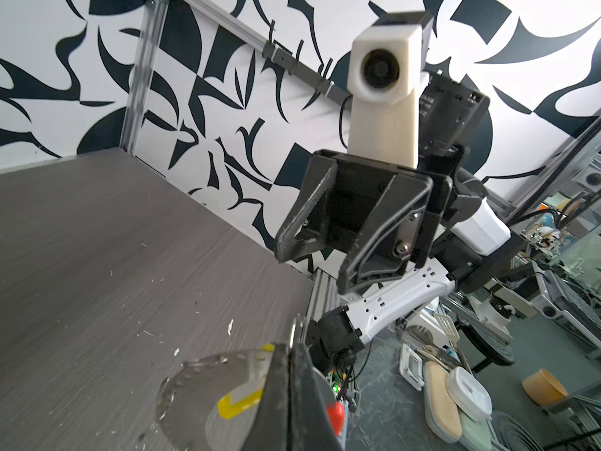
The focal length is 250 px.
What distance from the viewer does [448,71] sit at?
569 millimetres

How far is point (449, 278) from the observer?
457 millimetres

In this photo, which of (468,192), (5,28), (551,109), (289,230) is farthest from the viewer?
(551,109)

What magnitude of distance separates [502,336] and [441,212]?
4.226 feet

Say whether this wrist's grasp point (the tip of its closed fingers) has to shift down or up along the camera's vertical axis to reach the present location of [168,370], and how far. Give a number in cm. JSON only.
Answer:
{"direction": "down", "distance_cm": 17.0}

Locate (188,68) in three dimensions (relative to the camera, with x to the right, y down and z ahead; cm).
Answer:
(-31.6, -41.1, 67.5)

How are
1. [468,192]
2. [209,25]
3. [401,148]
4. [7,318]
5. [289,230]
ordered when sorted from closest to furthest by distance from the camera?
[289,230] → [401,148] → [468,192] → [7,318] → [209,25]

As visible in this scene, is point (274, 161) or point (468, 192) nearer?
point (468, 192)

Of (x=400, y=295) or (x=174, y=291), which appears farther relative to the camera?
(x=174, y=291)

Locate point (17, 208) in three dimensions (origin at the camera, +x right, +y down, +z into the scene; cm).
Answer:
(-54.2, -3.1, 45.2)

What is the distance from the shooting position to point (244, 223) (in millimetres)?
831

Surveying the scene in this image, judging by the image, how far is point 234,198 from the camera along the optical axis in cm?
80.3

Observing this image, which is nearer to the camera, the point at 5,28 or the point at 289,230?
the point at 289,230

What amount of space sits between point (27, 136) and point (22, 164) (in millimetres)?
63

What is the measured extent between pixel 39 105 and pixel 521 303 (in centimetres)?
125.7

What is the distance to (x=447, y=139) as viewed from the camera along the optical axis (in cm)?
22.0

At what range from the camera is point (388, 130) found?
0.17 m

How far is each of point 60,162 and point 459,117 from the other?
0.82 metres

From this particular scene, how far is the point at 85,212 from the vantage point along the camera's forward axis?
52.6 cm

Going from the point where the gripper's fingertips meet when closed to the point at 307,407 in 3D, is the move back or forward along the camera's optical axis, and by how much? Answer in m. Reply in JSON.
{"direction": "back", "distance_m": 0.030}

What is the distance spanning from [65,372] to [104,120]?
0.63 meters

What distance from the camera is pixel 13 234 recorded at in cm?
41.8

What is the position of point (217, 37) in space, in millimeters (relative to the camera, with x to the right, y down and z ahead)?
(-218, -460, 631)

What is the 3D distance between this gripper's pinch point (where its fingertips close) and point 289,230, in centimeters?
6.5

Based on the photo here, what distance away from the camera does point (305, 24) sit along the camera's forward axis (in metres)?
0.58

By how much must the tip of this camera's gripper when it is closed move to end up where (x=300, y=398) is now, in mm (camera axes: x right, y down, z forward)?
(5, -4, -27)

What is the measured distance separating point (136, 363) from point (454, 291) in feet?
1.77
